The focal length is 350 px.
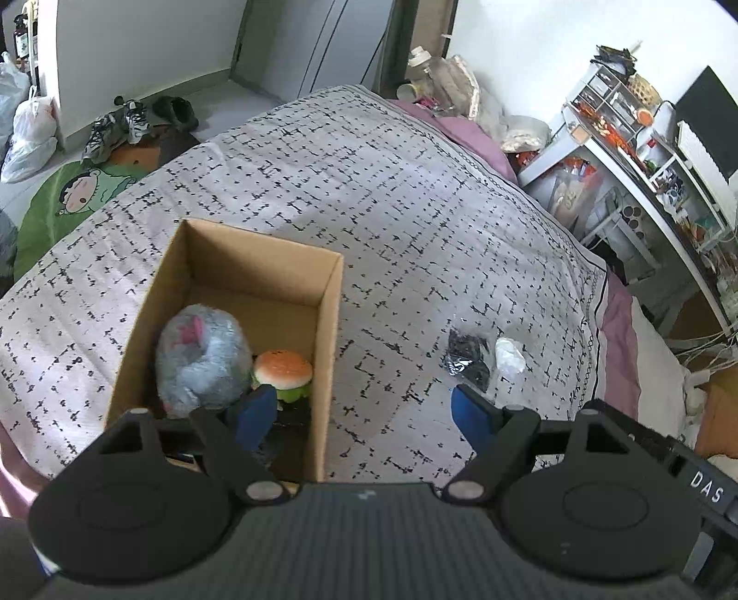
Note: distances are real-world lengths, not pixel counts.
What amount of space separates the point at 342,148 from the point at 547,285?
0.425m

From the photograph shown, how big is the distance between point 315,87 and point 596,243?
4.201 ft

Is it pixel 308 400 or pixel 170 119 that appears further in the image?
pixel 170 119

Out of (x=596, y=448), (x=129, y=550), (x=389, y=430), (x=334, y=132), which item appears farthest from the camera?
(x=334, y=132)

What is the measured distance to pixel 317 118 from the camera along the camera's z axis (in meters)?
0.551

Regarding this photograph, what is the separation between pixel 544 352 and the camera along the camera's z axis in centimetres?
45.8

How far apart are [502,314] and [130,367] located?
17.35 inches

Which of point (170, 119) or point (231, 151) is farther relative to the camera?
point (170, 119)

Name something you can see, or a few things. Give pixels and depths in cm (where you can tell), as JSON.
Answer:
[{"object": "grey plush toy", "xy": [199, 359], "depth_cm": 24.0}, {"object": "open cardboard box", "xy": [327, 323], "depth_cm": 28.3}, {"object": "clear bag", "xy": [465, 357]}, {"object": "burger-shaped soft toy", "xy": [283, 368], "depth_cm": 28.2}, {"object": "green rug", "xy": [68, 193]}]

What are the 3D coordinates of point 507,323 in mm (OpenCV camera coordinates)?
(197, 20, 450)

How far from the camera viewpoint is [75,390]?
0.748ft

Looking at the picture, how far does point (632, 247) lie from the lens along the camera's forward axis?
3.285ft

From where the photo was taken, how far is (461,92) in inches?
30.42

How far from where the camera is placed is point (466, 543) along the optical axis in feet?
0.148

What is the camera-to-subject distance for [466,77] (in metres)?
0.719

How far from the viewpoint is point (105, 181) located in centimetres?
81.6

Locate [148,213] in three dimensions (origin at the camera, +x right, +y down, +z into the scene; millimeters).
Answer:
(-258, -114, 339)

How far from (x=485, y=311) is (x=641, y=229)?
35.70 inches
